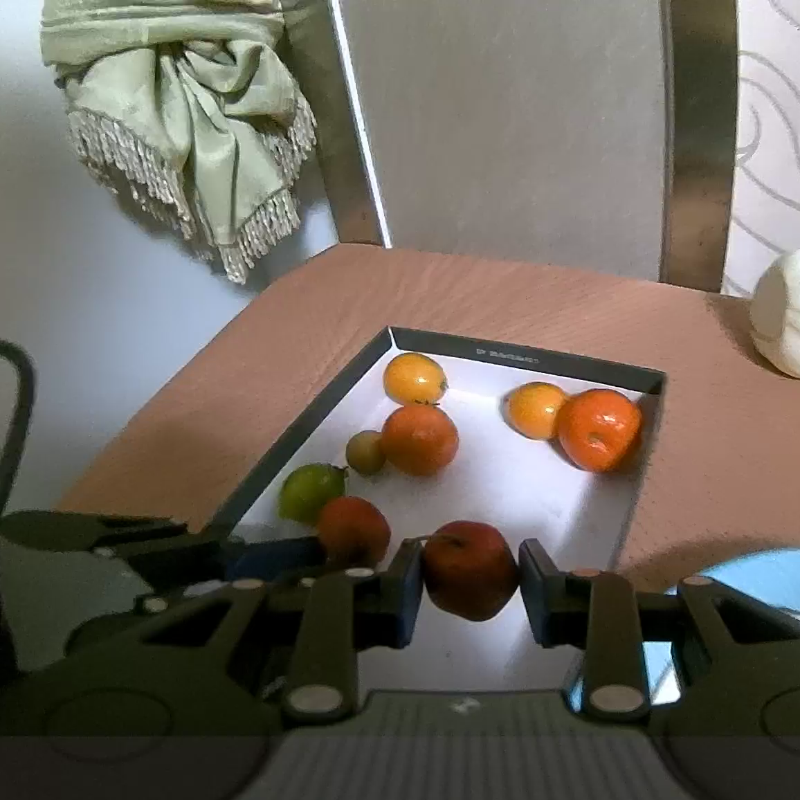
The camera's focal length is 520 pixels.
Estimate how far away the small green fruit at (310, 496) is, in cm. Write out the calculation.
Actual size ≈ 3.2 cm
Edge pixels: (304, 524), (319, 463)
Apparent size = √((319 - 304)² + (524 - 463)²) = 63 px
Distance = focal length · actual size / apparent size = 520 · 3.2 / 63 = 26.4 cm
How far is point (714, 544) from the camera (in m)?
0.220
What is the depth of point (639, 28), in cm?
28.3
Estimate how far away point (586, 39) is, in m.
0.306
